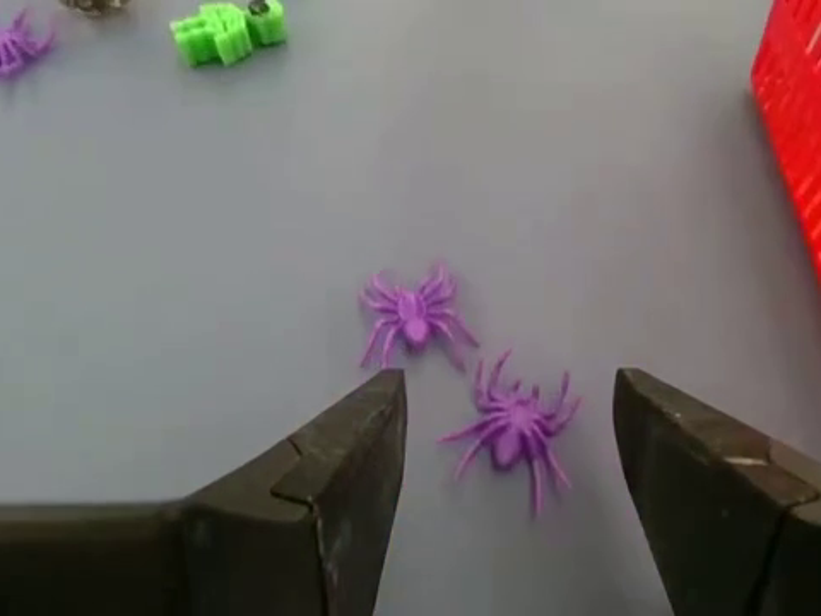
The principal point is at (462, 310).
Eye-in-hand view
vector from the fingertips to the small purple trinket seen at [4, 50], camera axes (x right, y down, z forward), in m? (-0.153, -0.098, 0.063)
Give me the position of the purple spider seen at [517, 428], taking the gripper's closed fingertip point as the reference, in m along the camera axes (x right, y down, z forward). (0.003, 0.009, 0.014)
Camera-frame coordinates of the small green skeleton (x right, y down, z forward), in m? (-0.074, -0.084, 0.170)
